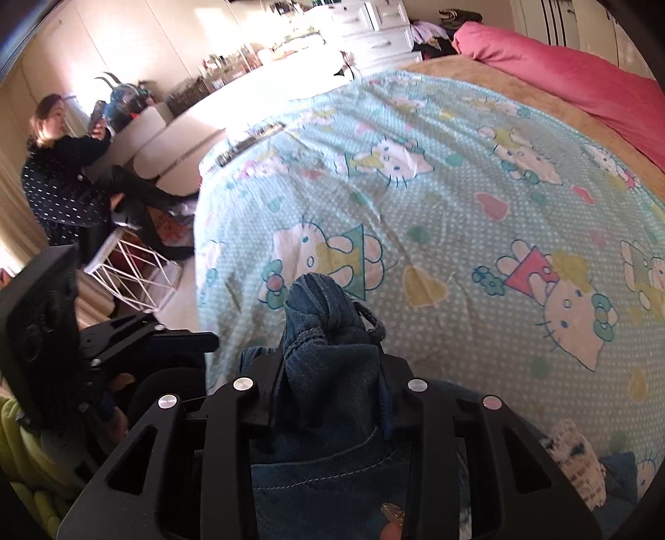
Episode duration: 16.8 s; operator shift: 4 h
### Guess how far the denim pants at <328, 332> is from the lens. Use millimeters. A rough figure will do.
Around 125 mm.

### Depth estimate for the bed at <478, 199>, please. Use millimeters. A rough figure will do.
Around 205 mm.

### Report the depth value at the point at <360, 116>. Use millimeters. A rough figure will do.
Around 367 mm.

### Which object lies further away from the lens, the point at <224, 294> or the point at <430, 332>?
The point at <224, 294>.

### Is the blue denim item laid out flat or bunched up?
It is bunched up between the gripper's jaws.

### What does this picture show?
A gripper holds bunched-up blue denim over a bed with a cartoon cat print, while a person in dark clothes sits in the background of a bedroom.

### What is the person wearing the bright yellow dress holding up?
The outfit is dark, not yellow; they're holding a phone-like object.

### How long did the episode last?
16.8 s

